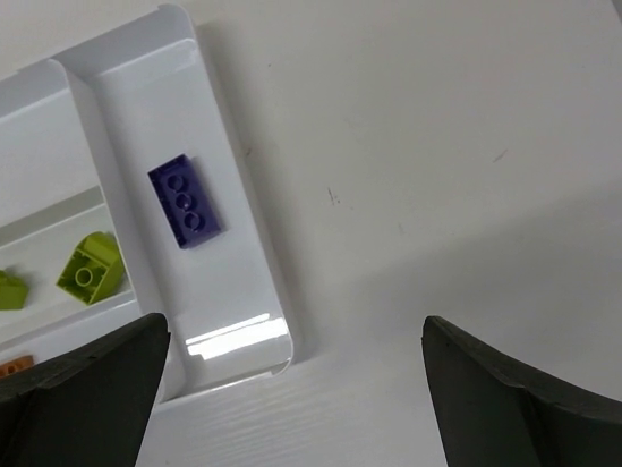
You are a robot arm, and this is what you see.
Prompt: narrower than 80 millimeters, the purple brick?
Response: yes

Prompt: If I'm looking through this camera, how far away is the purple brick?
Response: 332 millimeters

